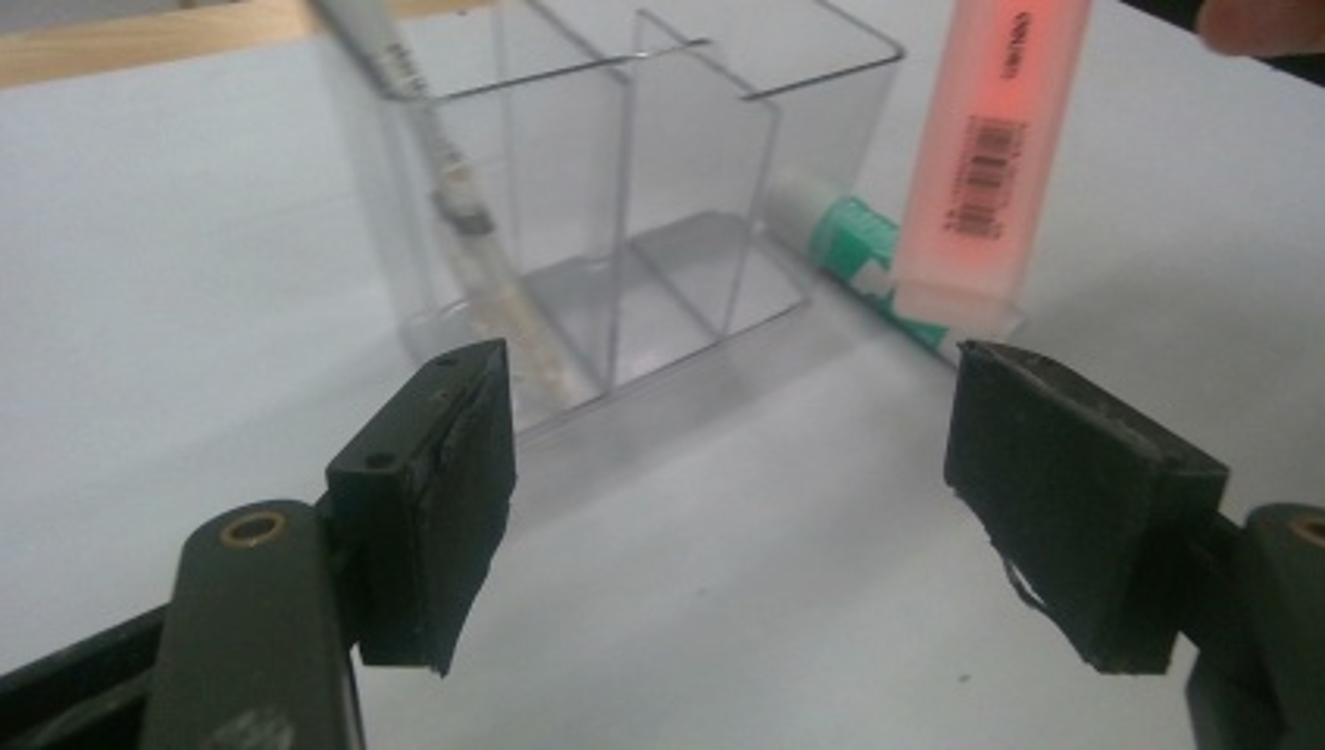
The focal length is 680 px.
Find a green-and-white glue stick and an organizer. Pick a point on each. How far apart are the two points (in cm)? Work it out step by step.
Green-and-white glue stick: at (826, 226), depth ≈ 20.3 cm
Organizer: at (632, 114), depth ≈ 13.1 cm
Gap in the image plane ≈ 5.5 cm
Depth gap = 20.3 - 13.1 = 7.2 cm
Straight-line distance = sqrt(gap in the image plane^2 + depth gap^2) = sqrt(5.5^2 + 7.2^2) = 9.1 cm
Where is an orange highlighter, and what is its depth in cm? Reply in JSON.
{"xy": [1014, 39], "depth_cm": 12.6}
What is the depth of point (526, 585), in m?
0.163
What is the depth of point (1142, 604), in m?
0.070
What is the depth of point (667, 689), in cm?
15.0
